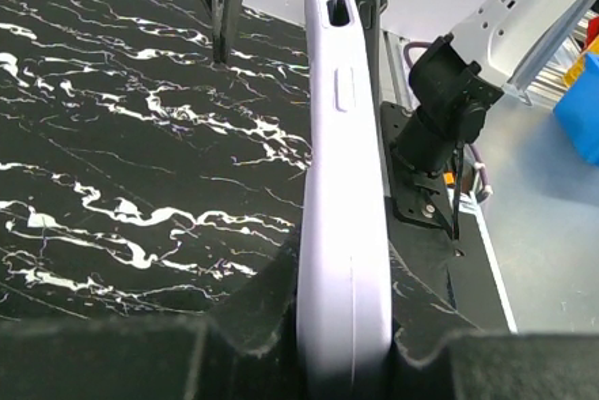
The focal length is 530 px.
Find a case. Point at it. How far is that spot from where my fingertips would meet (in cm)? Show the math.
Where the fingertips would meet: at (344, 242), depth ≈ 14.9 cm
Case: at (342, 182), depth ≈ 8.6 cm
Ahead = object depth - fingertip depth = 8.6 - 14.9 = -6.3 cm
Right of the fingertips ≈ 0.1 cm
Down from the fingertips ≈ -1.8 cm
Total distance = √(ahead² + right² + down²) = √((-6.3)² + 0.1² + (-1.8)²) = 6.6 cm
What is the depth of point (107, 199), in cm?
42.5
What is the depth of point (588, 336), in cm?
3.4
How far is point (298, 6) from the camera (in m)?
0.781
